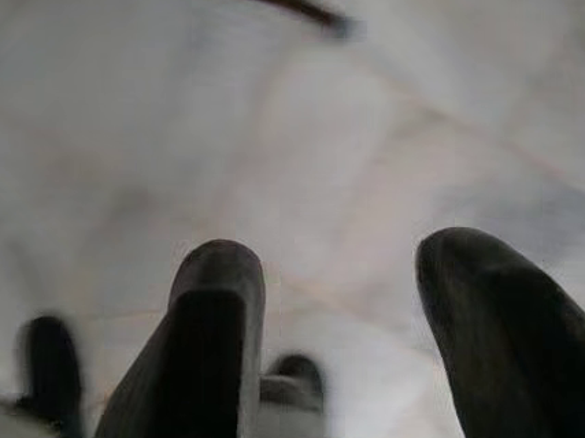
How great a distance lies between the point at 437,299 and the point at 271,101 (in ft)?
1.940

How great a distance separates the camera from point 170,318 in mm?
75

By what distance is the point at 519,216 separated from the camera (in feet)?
2.002

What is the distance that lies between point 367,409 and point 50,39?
27.06 inches

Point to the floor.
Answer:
(388, 74)

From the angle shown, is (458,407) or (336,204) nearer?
(458,407)

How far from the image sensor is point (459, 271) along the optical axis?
85 mm

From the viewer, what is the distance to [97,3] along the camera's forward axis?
81.2 centimetres

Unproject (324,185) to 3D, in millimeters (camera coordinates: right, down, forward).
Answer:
(35, -38, 630)

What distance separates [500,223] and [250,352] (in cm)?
58.6

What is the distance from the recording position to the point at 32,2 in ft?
2.707

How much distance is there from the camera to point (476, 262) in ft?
0.273

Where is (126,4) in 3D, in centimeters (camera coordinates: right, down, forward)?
(-24.1, -31.0, 80.0)

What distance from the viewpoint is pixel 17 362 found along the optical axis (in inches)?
26.06

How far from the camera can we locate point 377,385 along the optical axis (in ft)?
1.986

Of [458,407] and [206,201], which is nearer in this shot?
[458,407]

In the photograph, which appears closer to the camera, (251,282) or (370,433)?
(251,282)

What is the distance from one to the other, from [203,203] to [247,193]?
0.055 metres
